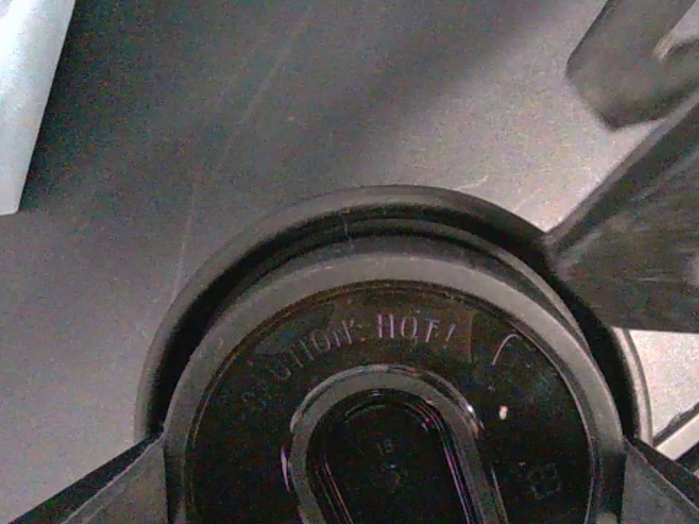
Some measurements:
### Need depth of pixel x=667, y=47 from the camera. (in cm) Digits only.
8.8

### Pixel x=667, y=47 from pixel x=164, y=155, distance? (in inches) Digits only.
6.5

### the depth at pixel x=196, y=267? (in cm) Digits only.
20.8

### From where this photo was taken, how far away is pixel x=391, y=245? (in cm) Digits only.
8.2

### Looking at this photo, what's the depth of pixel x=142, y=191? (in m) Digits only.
0.207

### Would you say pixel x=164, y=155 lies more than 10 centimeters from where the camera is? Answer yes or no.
yes

